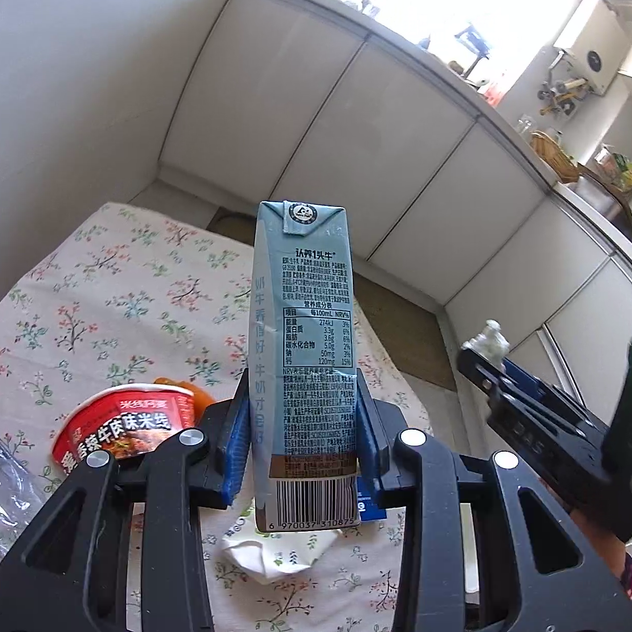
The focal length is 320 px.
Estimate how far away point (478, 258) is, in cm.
104.1
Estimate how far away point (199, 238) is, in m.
0.44
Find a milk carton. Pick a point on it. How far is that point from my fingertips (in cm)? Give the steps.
Where the fingertips would meet: at (303, 383), depth ≈ 13.1 cm
Milk carton: at (299, 341), depth ≈ 10.0 cm
Forward = object depth − fingertip depth = 10.0 − 13.1 = -3.1 cm
Right of the fingertips ≈ -0.1 cm
Down from the fingertips ≈ -2.2 cm
Distance = √(forward² + right² + down²) = √((-3.1)² + (-0.1)² + (-2.2)²) = 3.8 cm
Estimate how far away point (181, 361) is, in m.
0.32
